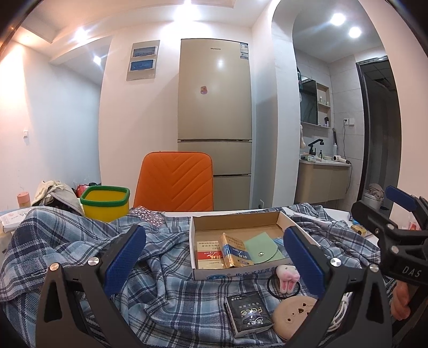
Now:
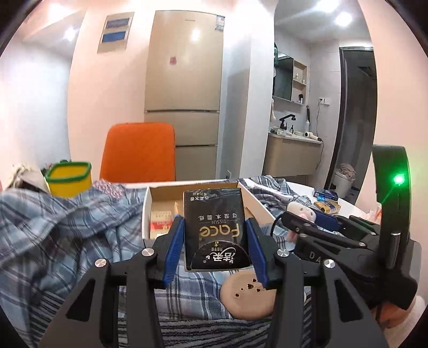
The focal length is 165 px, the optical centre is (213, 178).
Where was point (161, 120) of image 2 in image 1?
[195, 149]
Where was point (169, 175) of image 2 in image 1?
[208, 205]
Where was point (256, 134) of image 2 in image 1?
[288, 162]
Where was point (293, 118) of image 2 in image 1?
[321, 143]
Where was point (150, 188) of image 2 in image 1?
[193, 217]
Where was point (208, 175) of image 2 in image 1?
[243, 205]
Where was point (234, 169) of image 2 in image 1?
[267, 198]
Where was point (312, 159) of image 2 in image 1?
[342, 183]
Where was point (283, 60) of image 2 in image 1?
[306, 83]
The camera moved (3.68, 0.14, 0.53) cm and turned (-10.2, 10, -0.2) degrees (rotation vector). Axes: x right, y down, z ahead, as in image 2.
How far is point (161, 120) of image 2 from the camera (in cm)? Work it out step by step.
Same point in image 1: (195, 149)
Lens distortion: too large to triangulate
Depth by eye ≈ 98.7 cm
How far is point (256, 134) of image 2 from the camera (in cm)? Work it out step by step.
Same point in image 1: (288, 162)
Lens distortion: too large to triangulate
Depth by eye ≈ 131.5 cm
